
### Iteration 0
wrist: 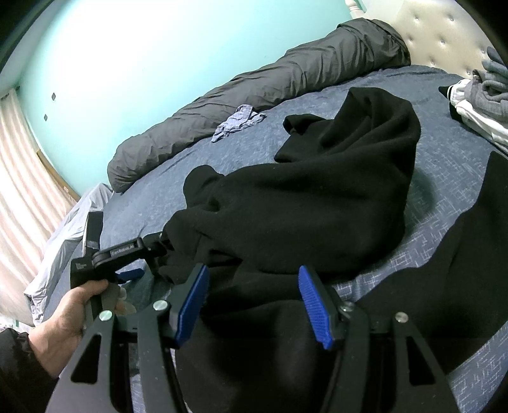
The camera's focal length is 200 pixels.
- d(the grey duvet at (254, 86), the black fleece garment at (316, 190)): 76 cm
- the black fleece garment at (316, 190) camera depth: 14 cm

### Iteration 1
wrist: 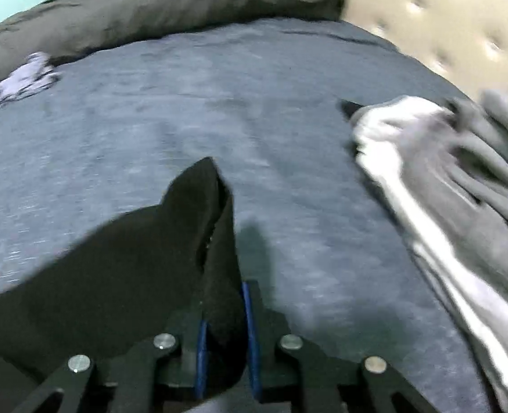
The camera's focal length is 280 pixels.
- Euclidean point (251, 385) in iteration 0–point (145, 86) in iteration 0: 137 cm
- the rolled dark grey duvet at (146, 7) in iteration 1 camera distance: 49 cm
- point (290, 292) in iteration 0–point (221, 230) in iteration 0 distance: 8 cm
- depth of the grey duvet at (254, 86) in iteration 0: 69 cm
